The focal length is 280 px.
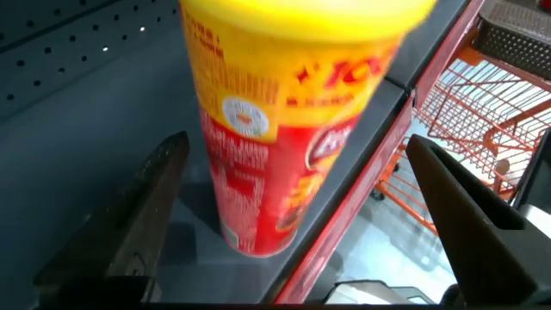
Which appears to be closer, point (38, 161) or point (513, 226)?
point (513, 226)

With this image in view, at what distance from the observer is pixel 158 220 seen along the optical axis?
94 millimetres

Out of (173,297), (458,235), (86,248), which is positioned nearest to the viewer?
(86,248)

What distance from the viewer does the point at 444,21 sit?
43.9 centimetres

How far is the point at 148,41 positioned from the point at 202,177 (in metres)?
0.20

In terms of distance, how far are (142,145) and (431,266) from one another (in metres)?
1.20

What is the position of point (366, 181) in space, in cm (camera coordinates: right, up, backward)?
(9.2, -2.3, -28.4)

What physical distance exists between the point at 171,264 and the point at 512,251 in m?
0.20

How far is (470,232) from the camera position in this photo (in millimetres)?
85

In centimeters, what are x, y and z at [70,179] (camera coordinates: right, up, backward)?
(-17.3, -1.8, -23.4)

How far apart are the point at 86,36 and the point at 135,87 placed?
0.07 metres

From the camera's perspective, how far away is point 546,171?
417mm

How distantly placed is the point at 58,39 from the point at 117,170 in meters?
0.14

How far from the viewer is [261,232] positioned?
15.7 cm

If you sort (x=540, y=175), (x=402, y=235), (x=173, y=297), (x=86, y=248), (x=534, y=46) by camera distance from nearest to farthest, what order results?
(x=86, y=248) < (x=173, y=297) < (x=540, y=175) < (x=534, y=46) < (x=402, y=235)

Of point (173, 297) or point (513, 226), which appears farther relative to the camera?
point (173, 297)

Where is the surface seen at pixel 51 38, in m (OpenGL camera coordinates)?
(-0.206, 0.110, -0.255)

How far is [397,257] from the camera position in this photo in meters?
1.10

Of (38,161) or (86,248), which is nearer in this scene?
(86,248)

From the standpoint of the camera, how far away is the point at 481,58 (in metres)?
0.65

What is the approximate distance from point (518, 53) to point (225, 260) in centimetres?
75.6

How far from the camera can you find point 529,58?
60.3 cm

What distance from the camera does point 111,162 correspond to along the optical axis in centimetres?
24.7
